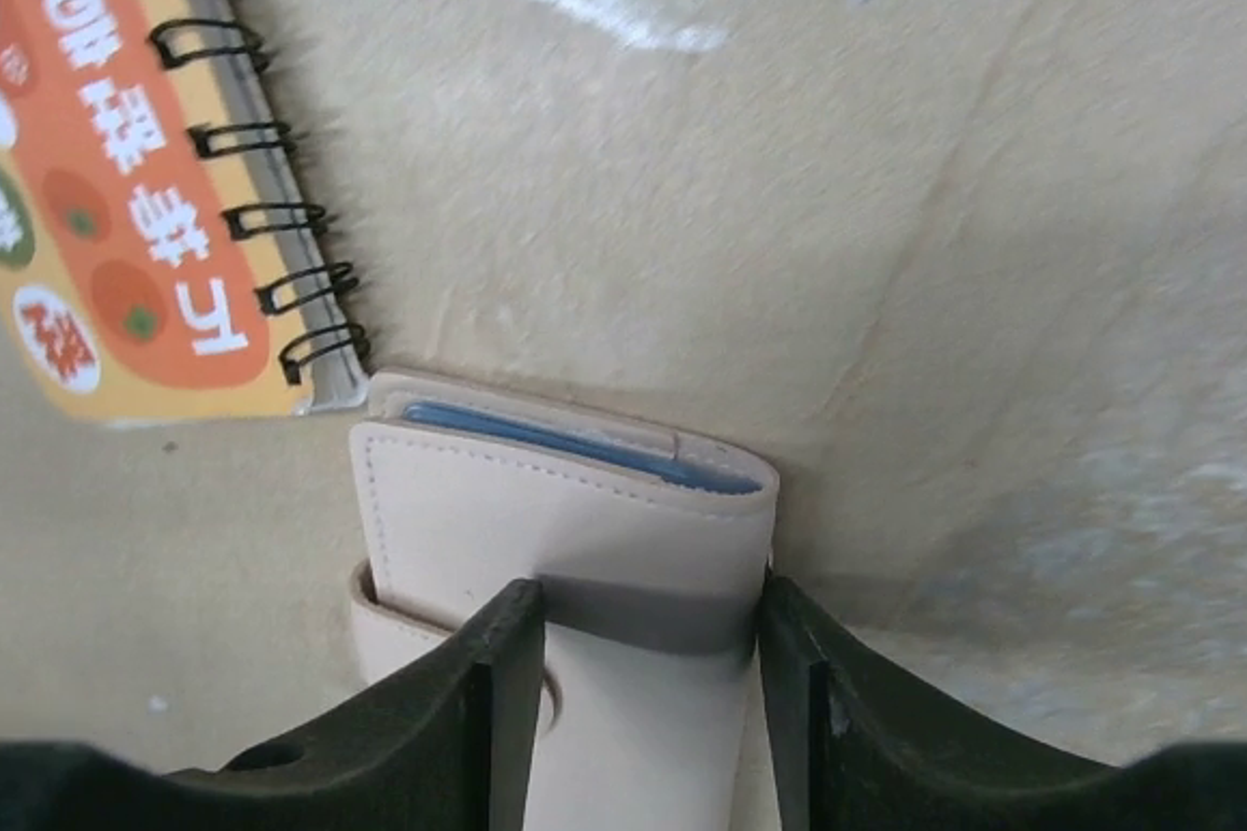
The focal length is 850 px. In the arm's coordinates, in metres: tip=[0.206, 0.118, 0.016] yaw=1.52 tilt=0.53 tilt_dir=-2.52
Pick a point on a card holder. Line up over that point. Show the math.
Card holder: at (580, 541)
Going straight down, the gripper lands at: (651, 594)
Gap right in the picture ≈ -0.011 m
Gap up in the picture ≈ 0.011 m
Picture right, in the arm's axes = (cos(yaw), sin(yaw)) = (cos(1.52), sin(1.52)) = (0.051, 0.999)
Picture up, in the arm's axes = (-sin(yaw), cos(yaw)) = (-0.999, 0.051)
Move = gap right · picture right + gap up · picture up = -0.011 · (0.051, 0.999) + 0.011 · (-0.999, 0.051) = (-0.012, -0.010) m
New position = tip + move = (0.206, 0.118) + (-0.012, -0.010) = (0.194, 0.108) m
Distance to move = √((-0.012)² + (-0.010)²) = 0.016 m
Lined up before moving (within 0.02 m)? 0.016 < 0.02, so yes
